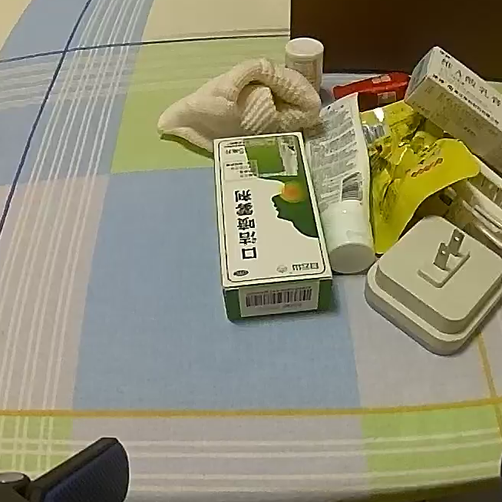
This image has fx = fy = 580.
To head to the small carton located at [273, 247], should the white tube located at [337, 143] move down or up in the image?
Down.
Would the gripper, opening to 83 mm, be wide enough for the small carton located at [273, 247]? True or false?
True.
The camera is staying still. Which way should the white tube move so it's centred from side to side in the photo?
Left.
